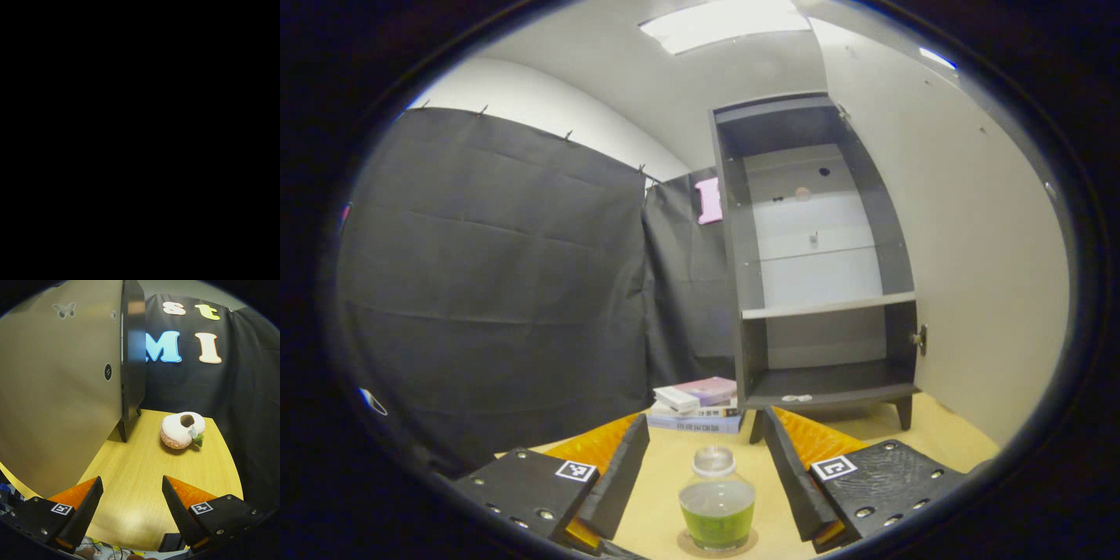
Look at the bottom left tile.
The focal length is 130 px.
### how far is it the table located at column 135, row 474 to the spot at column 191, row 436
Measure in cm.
23.6

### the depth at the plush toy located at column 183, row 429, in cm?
40.1

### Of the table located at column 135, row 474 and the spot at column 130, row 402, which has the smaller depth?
table located at column 135, row 474

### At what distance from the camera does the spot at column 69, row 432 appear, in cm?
16.5

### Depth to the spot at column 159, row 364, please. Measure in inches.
28.1

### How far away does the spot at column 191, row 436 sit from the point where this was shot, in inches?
15.9

